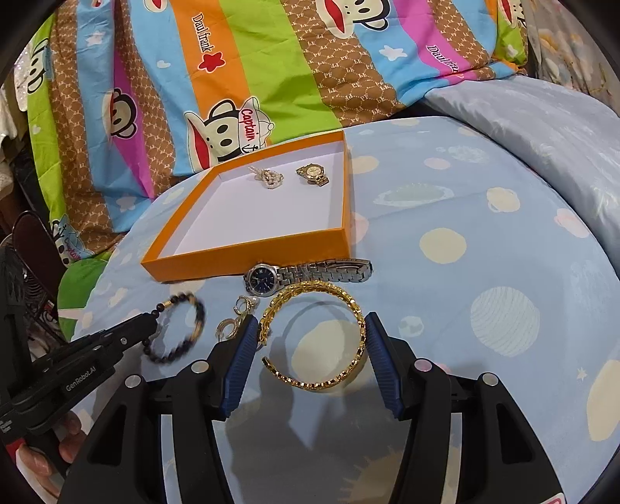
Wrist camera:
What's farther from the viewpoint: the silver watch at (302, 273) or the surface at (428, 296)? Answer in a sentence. The silver watch at (302, 273) is further away.
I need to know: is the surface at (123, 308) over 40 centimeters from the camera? no
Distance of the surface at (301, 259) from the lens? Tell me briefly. Roughly 16.8 centimeters from the viewpoint.
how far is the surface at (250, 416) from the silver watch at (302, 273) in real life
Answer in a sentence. That's roughly 10.0 centimeters.
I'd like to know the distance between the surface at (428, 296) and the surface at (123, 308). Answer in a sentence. It comes to 31.2 centimeters.
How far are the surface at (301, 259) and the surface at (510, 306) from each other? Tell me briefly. ~14.3 centimeters
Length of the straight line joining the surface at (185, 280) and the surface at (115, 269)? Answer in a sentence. I get 21.8 centimeters.
